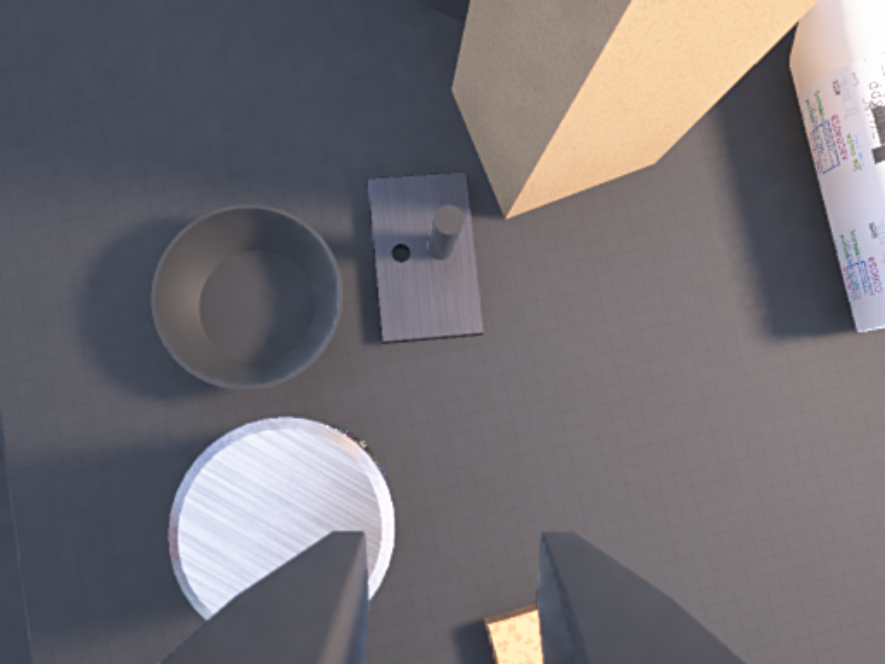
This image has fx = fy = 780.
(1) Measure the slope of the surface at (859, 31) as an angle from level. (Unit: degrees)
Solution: around 35 deg
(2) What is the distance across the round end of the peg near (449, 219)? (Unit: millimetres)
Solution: around 13 mm
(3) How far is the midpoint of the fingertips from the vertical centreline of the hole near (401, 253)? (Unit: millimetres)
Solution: around 110 mm
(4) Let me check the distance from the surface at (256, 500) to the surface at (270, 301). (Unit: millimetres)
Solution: around 138 mm
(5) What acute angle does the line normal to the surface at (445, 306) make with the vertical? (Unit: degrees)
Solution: around 0 deg
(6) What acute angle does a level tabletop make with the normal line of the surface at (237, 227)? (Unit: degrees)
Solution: around 26 deg
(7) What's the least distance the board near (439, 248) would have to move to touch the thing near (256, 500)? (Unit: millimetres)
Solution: around 45 mm
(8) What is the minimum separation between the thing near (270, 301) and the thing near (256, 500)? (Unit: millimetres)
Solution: around 18 mm
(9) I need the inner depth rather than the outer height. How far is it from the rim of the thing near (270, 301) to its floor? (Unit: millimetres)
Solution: around 27 mm
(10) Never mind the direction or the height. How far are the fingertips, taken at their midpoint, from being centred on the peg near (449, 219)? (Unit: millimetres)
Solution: around 114 mm
